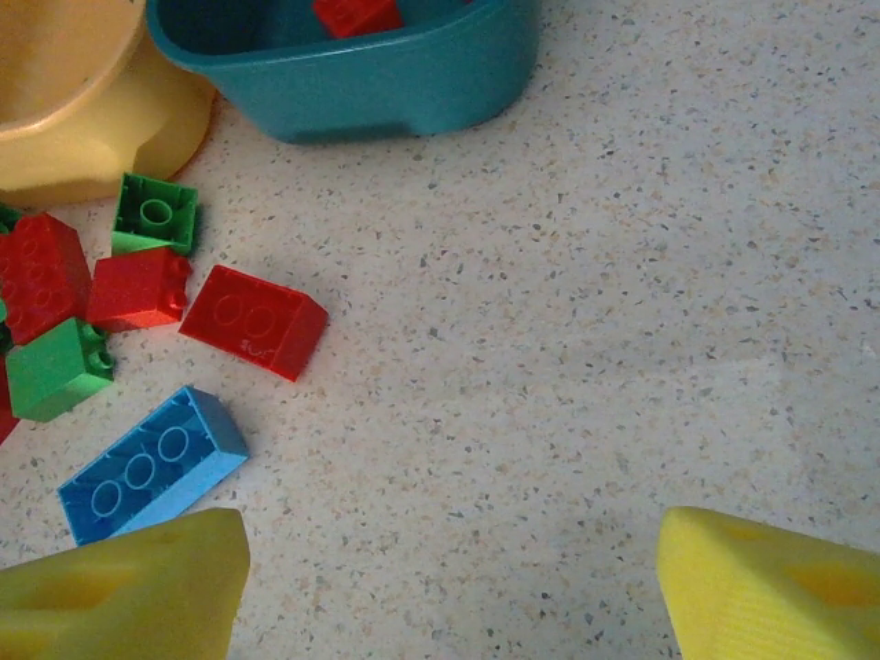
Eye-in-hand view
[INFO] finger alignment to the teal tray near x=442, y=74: 0.1 inches left and 2.8 inches up
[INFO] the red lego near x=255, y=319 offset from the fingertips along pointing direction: 4.7 inches
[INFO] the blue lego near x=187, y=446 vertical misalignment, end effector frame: 2.0 inches down
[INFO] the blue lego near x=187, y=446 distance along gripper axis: 3.5 inches
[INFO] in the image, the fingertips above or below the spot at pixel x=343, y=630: above
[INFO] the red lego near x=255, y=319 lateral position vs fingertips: 2.9 inches left
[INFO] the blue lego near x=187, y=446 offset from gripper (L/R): 3.7 inches left
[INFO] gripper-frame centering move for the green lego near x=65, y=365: 6.5 inches left and 1.6 inches down
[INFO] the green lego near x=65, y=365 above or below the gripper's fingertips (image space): above
